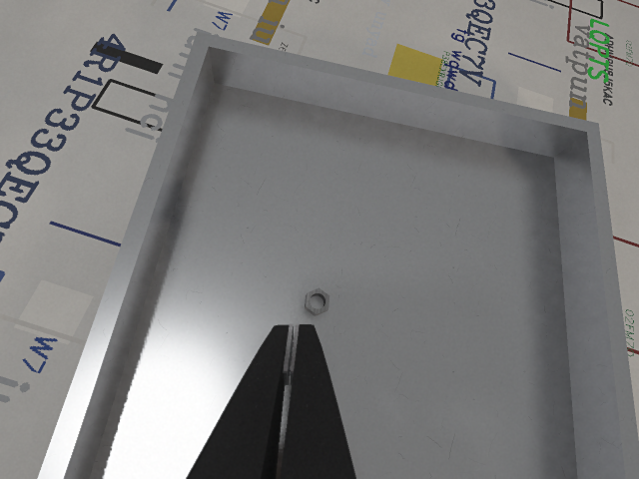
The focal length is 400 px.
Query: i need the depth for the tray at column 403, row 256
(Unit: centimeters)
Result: roughly 18.1 centimeters
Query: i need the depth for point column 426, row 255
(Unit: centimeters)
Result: roughly 18.3 centimeters
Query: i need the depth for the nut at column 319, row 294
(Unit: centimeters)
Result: roughly 16.6 centimeters
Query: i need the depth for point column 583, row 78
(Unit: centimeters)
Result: roughly 24.1 centimeters
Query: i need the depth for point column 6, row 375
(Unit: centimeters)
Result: roughly 14.6 centimeters
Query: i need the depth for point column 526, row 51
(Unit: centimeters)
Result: roughly 24.2 centimeters
